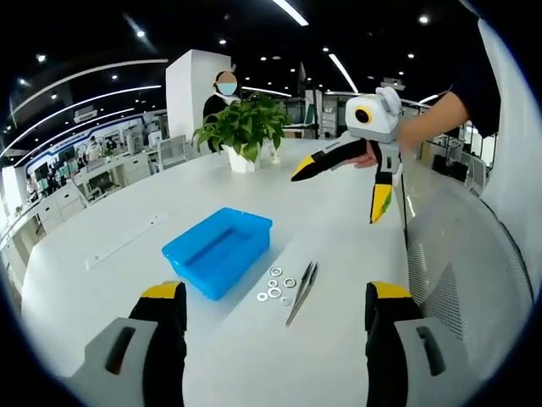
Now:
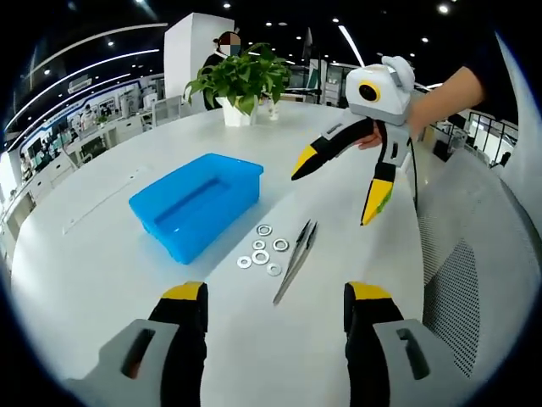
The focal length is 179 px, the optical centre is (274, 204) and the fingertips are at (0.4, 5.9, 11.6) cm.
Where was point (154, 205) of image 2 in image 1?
[184, 252]
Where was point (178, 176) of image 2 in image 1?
[201, 228]
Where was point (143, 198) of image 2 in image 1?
[174, 247]
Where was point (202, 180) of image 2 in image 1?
[221, 230]
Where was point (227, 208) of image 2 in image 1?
[246, 256]
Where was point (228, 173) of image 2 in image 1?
[242, 225]
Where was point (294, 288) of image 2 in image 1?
[301, 313]
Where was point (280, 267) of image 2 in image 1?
[290, 299]
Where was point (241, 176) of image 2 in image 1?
[254, 229]
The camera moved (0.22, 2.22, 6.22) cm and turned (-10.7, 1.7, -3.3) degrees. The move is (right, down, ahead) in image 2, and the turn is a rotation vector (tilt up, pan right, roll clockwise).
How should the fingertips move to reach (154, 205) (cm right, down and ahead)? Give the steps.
Match in image 1: (184, 252)
Lens distortion: too large to triangulate
Depth ≈ 22.1 cm
Right of the camera ≈ -17.6 cm
Down from the camera ≈ 0.2 cm
Offset = (right, down, depth) − fingertips = (-17.6, 0.2, 22.1) − (0.4, 5.9, 11.6) = (-18.0, -5.7, 10.5) cm
Between the fingers? no
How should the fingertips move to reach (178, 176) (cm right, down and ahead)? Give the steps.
Match in image 1: (201, 228)
Lens distortion: too large to triangulate
Depth ≈ 24.9 cm
Right of the camera ≈ -15.0 cm
Down from the camera ≈ -4.3 cm
Offset = (right, down, depth) − fingertips = (-15.0, -4.3, 24.9) − (0.4, 5.9, 11.6) = (-15.4, -10.2, 13.3) cm
Between the fingers? no
